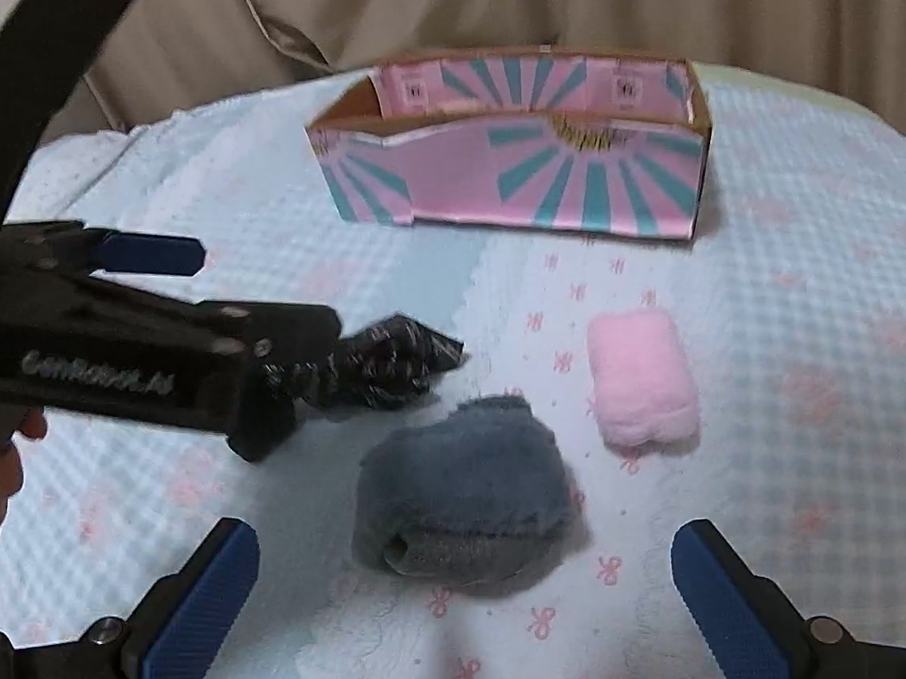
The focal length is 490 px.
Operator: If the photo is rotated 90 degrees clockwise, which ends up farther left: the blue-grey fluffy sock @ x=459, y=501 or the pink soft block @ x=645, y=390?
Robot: the blue-grey fluffy sock
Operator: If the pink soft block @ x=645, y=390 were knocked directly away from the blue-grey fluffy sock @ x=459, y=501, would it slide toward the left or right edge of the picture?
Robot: right
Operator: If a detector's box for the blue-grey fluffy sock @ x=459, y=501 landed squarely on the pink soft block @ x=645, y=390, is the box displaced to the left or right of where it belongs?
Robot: right
